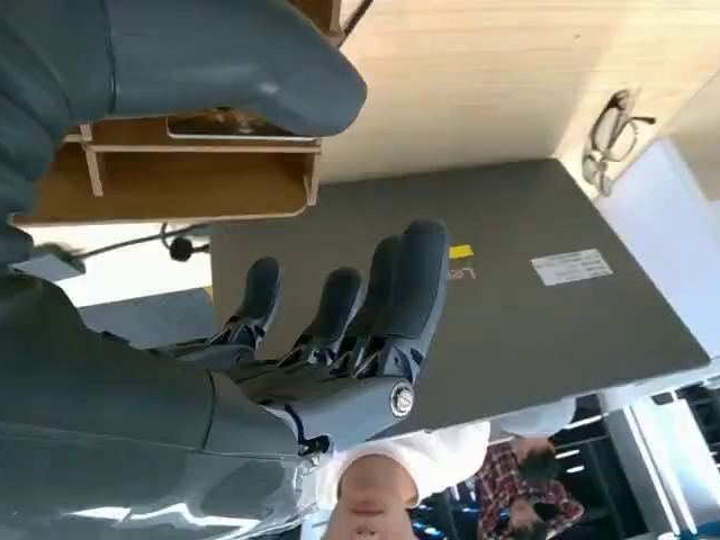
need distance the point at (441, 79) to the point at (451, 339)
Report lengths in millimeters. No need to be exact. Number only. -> 203
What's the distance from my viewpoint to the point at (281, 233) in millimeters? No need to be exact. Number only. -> 431
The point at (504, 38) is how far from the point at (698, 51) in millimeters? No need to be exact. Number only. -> 200
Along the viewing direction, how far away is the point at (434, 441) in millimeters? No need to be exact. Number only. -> 859
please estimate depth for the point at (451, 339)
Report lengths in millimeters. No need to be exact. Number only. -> 365
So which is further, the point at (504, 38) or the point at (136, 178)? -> point at (504, 38)
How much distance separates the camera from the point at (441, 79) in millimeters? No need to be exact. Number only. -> 383
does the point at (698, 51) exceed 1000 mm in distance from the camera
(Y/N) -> N.
